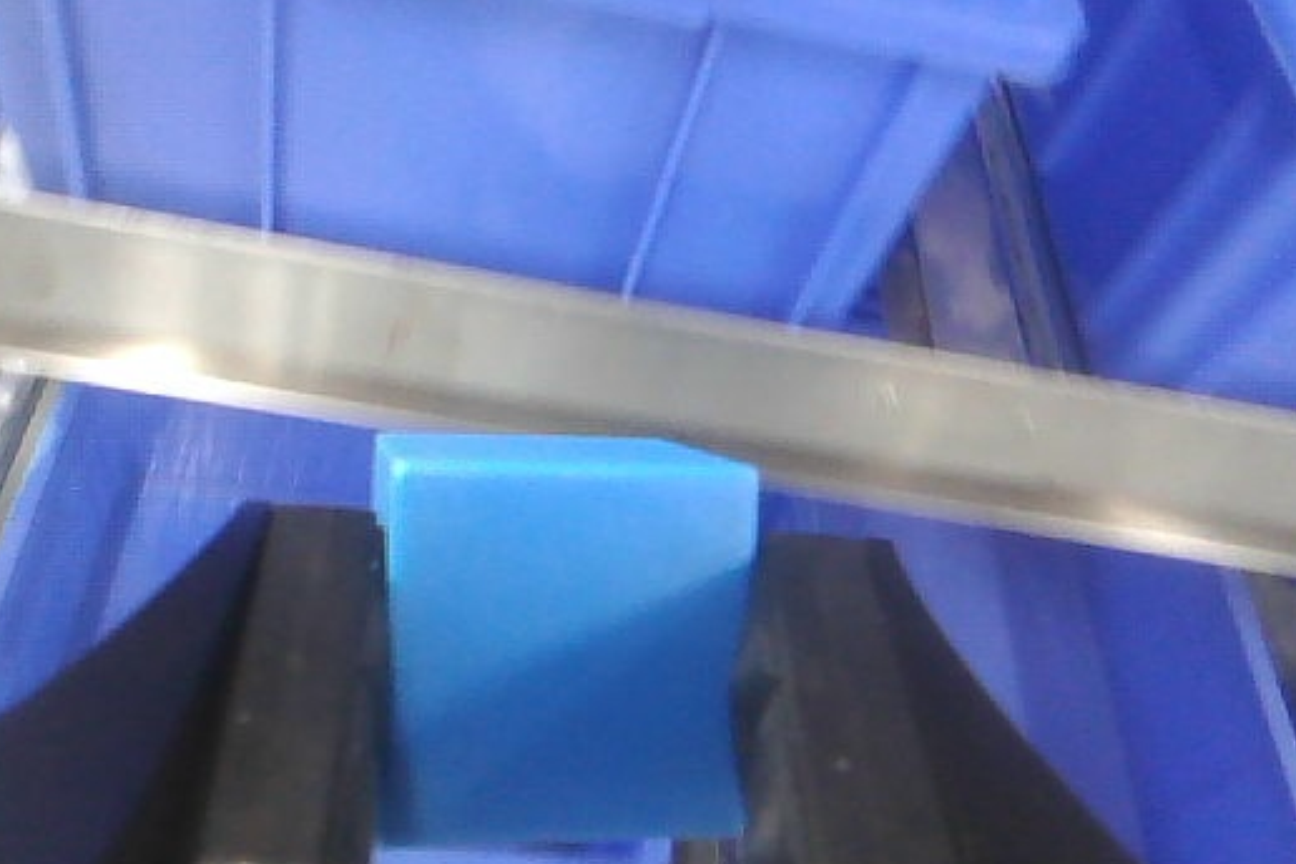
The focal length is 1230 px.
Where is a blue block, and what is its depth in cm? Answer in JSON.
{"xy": [566, 639], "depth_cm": 11.5}
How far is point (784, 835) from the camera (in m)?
0.09
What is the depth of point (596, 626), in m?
0.12
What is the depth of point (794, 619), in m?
0.10
